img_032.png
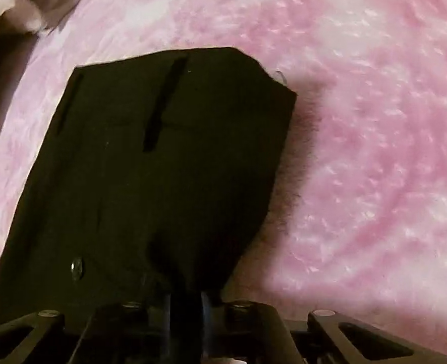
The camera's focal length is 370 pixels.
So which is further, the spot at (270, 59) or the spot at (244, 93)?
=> The spot at (270, 59).
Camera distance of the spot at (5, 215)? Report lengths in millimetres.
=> About 345 mm.
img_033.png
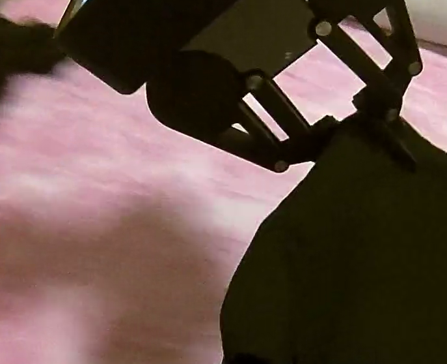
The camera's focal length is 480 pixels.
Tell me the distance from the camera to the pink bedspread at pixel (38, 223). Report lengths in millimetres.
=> About 389 mm.
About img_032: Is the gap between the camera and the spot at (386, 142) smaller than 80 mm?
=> No.
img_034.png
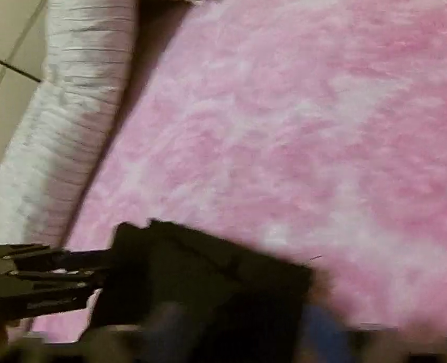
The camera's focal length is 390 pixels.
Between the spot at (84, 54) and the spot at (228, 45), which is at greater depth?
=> The spot at (84, 54).
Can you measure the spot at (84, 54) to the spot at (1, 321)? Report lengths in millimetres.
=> About 428 mm.
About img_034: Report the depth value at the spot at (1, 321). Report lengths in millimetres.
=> About 228 mm.
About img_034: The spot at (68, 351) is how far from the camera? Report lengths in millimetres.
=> About 77 mm.
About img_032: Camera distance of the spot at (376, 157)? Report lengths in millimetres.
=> About 122 mm.
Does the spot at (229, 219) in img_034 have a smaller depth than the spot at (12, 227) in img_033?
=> Yes.
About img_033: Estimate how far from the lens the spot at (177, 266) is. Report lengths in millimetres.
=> About 347 mm.
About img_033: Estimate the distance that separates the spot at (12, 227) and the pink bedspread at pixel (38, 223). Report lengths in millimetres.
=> About 24 mm.
